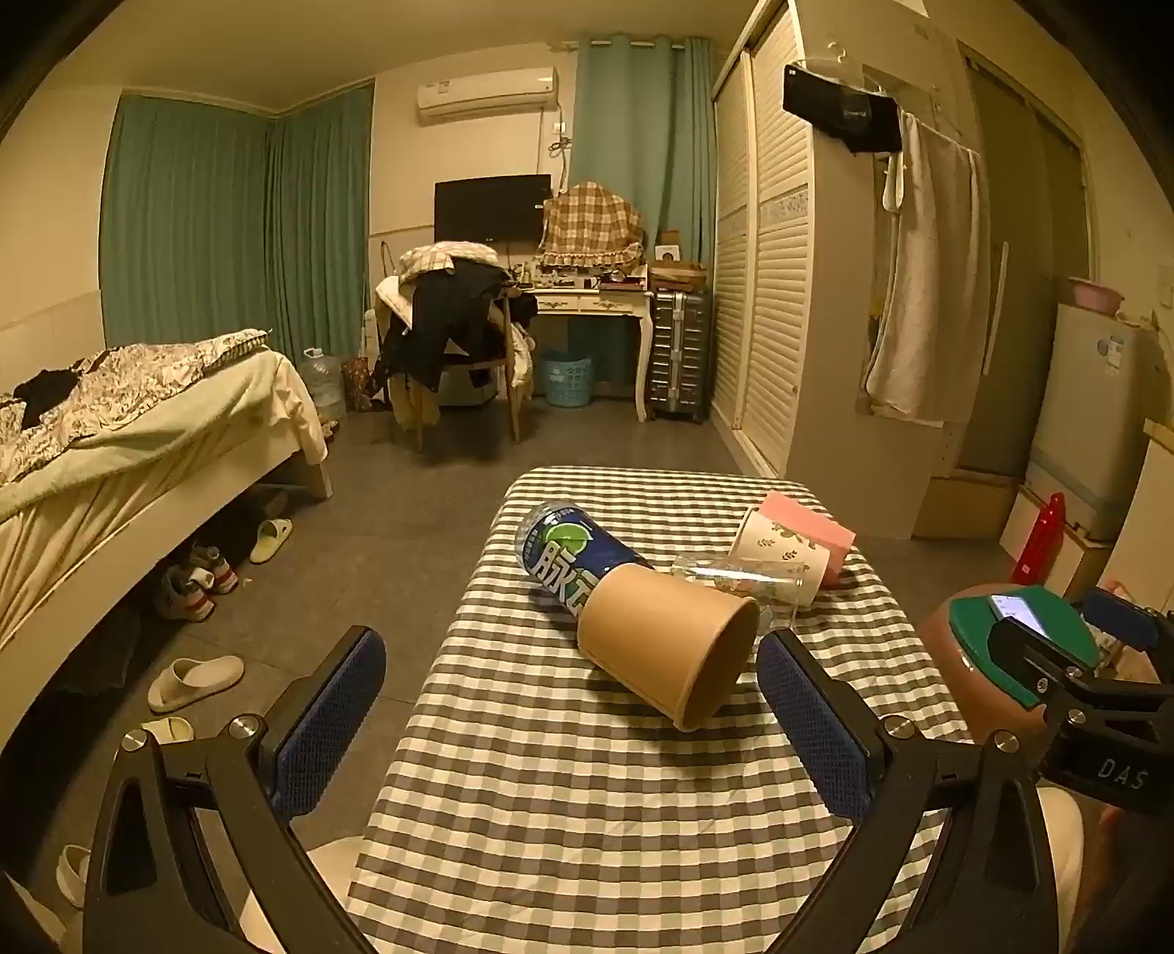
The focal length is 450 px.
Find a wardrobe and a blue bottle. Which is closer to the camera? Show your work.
Wardrobe: pixel (793, 257), depth ≈ 123.0 cm
Blue bottle: pixel (569, 551), depth ≈ 32.2 cm
Compare the depths: 32.2 < 123.0
Closer to the camera: blue bottle
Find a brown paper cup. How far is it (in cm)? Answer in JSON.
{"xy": [668, 646], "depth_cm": 22.8}
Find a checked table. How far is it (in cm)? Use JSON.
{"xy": [558, 808], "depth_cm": 20.2}
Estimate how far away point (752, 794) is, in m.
0.202
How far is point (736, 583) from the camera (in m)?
0.341
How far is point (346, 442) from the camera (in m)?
2.166
